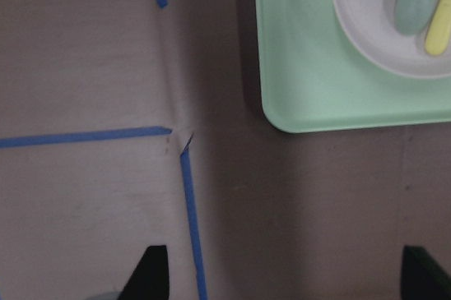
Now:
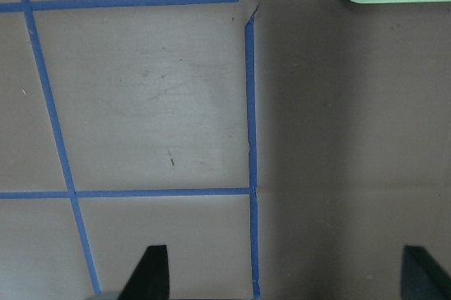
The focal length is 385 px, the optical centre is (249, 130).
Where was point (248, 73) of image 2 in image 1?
[188, 200]
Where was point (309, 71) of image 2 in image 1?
[250, 194]
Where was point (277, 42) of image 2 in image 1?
[215, 169]
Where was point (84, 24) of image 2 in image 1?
[9, 163]
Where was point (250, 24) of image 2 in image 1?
[185, 153]
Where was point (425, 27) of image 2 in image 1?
[362, 147]
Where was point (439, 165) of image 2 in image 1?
[391, 273]
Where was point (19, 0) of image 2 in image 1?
out of view
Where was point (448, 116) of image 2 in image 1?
[393, 226]
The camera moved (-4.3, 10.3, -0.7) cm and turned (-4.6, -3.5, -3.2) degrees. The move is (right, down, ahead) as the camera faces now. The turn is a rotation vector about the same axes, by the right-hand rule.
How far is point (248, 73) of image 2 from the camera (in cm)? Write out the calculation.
In image 1: (188, 200)
Lens distortion: small
Corrected for the turn = (188, 200) rotated by (4.6, 3.5, 3.2) degrees = (210, 165)
Disparity in y = 165 − 73 = 92 px
Pixels from centre = 165 − 130 = 35 px
Depth = (focal length × move down − pixels from centre × move ahead) / disparity = (385 × 10.3 − 35 × (-0.7)) / 92 = (3965.5 − (-24.5)) / 92 = 3990 / 92 = 43.4 cm
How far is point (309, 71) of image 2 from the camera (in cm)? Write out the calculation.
In image 1: (250, 194)
Lens distortion: small
Corrected for the turn = (250, 194) rotated by (4.6, 3.5, 3.2) degrees = (271, 163)
Disparity in y = 163 − 71 = 92 px
Pixels from centre = 163 − 130 = 33 px
Depth = (focal length × move down − pixels from centre × move ahead) / disparity = (385 × 10.3 − 33 × (-0.7)) / 92 = (3965.5 − (-23.1)) / 92 = 3988.6 / 92 = 43.4 cm
